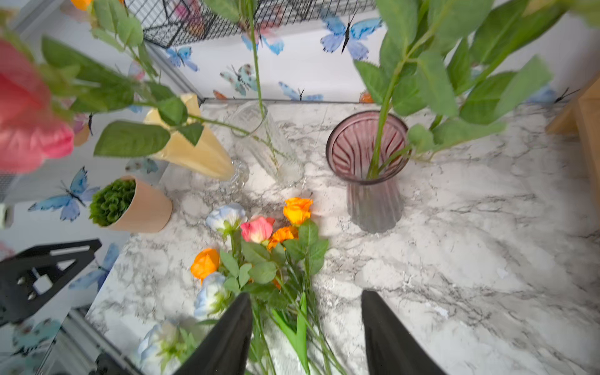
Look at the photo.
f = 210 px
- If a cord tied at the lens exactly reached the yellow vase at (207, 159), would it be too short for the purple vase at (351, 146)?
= no
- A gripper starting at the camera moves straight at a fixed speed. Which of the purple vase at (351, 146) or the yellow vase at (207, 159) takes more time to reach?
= the yellow vase
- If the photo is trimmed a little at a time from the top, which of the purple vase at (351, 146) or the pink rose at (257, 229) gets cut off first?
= the purple vase
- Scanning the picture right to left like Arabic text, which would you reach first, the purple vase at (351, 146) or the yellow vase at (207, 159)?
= the purple vase
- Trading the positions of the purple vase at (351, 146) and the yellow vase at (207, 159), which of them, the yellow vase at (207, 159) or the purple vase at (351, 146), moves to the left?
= the purple vase
